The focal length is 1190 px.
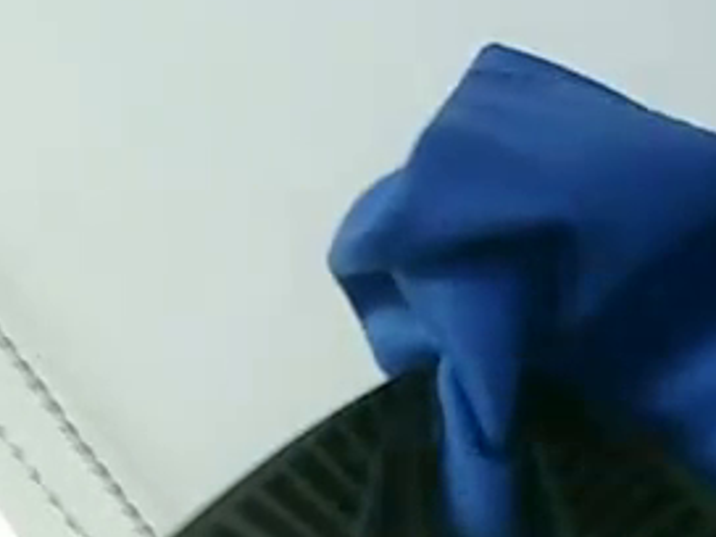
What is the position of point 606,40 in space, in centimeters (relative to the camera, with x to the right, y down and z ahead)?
(10.7, -9.8, 50.0)

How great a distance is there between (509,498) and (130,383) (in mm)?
480

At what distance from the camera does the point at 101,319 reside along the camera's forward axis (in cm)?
58.3

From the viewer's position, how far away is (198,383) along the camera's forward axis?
0.579 m

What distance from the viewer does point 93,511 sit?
60.2 cm

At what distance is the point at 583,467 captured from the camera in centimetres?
11.6

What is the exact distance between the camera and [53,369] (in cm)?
59.4

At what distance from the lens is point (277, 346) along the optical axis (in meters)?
0.567

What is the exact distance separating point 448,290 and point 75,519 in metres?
0.510

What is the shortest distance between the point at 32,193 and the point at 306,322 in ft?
0.457

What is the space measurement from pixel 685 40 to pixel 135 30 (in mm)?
246

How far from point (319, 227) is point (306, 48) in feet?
0.267

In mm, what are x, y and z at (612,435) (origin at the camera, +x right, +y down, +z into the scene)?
(26, 17, 120)

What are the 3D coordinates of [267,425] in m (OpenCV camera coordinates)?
(-0.042, 0.073, 0.577)

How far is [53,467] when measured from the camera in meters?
0.599

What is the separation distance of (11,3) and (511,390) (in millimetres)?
483

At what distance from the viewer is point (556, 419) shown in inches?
4.97

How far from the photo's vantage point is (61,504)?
0.602 meters
